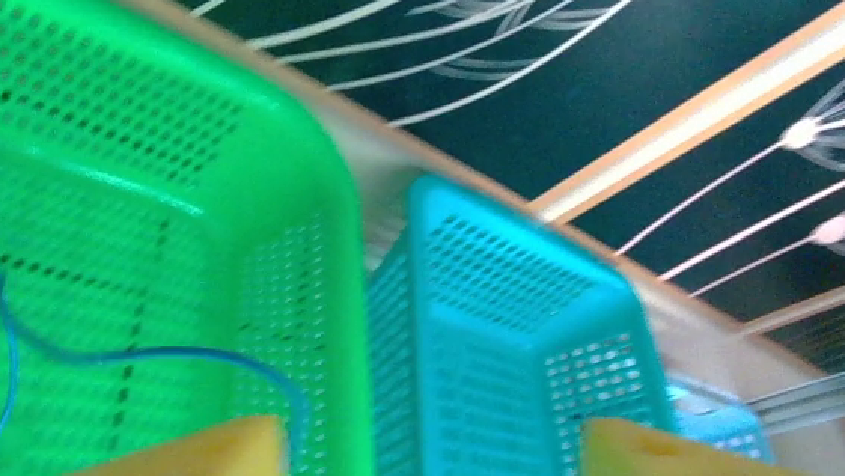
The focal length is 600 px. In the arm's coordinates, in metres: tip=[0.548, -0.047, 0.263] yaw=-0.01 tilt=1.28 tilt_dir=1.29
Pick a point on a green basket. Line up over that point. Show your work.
Green basket: pixel (157, 199)
Going straight down, the gripper lands: below the image
Error right in the image ≈ -0.011 m
Error up in the image ≈ 0.209 m
Image right, in the arm's axes = (cos(yaw), sin(yaw)) = (cos(-0.01), sin(-0.01)) = (1.000, -0.010)
Image up, in the arm's axes = (-sin(yaw), cos(yaw)) = (0.010, 1.000)
Move = error right × image right + error up × image up = -0.011 × (1.000, -0.010) + 0.209 × (0.010, 1.000) = (-0.009, 0.209) m
New position = tip + move = (0.548, -0.047) + (-0.009, 0.209) = (0.539, 0.162) m
Distance to move = √((-0.009)² + 0.209²) = 0.209 m
Already lined up (within 0.02 m)? 0.209 ≥ 0.02, so no
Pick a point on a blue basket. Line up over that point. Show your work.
Blue basket: pixel (508, 338)
Going straight down, the gripper lands: below the image
Error right in the image ≈ 0.298 m
Error up in the image ≈ 0.234 m
Image right, in the arm's axes = (cos(yaw), sin(yaw)) = (cos(-0.01), sin(-0.01)) = (1.000, -0.010)
Image up, in the arm's axes = (-sin(yaw), cos(yaw)) = (0.010, 1.000)
Move = error right × image right + error up × image up = 0.298 × (1.000, -0.010) + 0.234 × (0.010, 1.000) = (0.300, 0.231) m
New position = tip + move = (0.548, -0.047) + (0.300, 0.231) = (0.848, 0.184) m
Distance to move = √(0.300² + 0.231²) = 0.379 m
Already lined up (within 0.02 m)? 0.379 ≥ 0.02, so no
